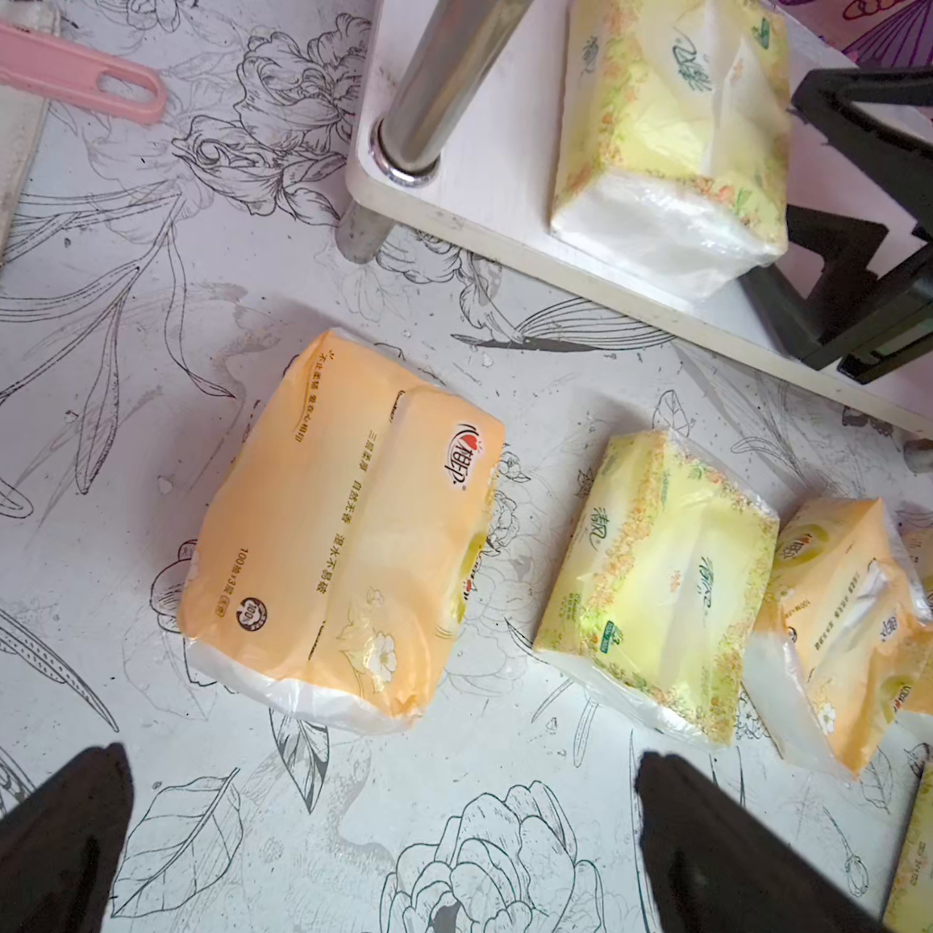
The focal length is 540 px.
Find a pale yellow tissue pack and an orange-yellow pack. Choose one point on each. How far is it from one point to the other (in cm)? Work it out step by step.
Pale yellow tissue pack: at (348, 515), depth ≈ 20.7 cm
Orange-yellow pack: at (843, 633), depth ≈ 30.6 cm
Difference across the image ≈ 28.1 cm
Depth difference = 30.6 − 20.7 = 9.9 cm
Total distance = √(difference across the image² + depth difference²) = √(28.1² + 9.9²) = 29.8 cm
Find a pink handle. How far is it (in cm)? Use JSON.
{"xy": [42, 65], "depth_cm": 23.0}
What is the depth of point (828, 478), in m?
0.377
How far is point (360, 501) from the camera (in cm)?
20.9
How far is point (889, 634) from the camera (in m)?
0.321
